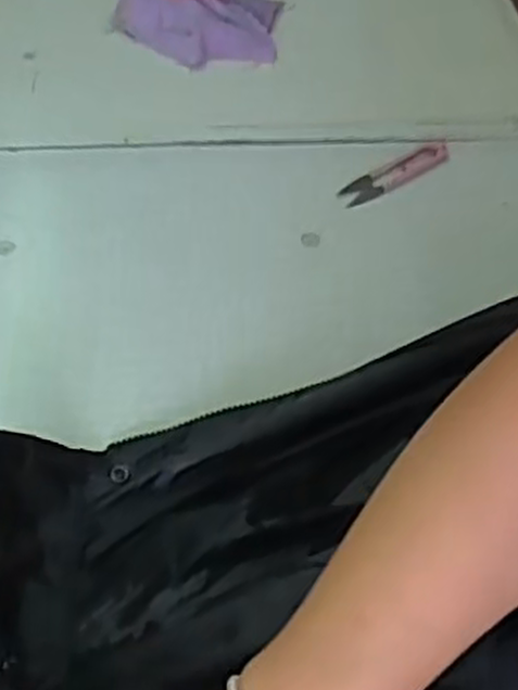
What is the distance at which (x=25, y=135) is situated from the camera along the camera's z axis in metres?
0.677

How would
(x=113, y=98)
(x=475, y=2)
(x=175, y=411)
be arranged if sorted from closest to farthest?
(x=175, y=411) < (x=113, y=98) < (x=475, y=2)

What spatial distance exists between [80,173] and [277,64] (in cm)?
22.6

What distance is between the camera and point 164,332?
1.852 feet

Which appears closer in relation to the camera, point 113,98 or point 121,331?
point 121,331

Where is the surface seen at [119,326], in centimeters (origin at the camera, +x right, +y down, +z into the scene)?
(-9.3, -1.3, 56.8)

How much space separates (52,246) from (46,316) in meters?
0.061

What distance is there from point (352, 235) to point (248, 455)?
20.9cm

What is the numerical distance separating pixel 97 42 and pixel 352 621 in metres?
0.613

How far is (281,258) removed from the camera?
0.607 metres

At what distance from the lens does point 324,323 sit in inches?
22.81

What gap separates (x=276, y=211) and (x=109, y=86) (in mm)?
213

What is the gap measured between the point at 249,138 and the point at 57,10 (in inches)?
10.41

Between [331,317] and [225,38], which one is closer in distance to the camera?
[331,317]

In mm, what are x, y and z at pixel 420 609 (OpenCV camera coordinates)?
(61, 99, 339)

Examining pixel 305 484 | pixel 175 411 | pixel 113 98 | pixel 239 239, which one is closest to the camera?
pixel 305 484

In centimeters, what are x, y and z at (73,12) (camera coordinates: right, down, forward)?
(-18.1, -32.4, 79.5)

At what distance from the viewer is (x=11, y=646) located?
43.6 cm

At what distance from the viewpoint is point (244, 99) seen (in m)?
0.715

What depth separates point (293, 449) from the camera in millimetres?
487

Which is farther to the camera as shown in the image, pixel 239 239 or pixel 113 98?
pixel 113 98

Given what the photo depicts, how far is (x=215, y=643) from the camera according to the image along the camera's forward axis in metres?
0.423

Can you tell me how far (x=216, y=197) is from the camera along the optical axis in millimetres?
639
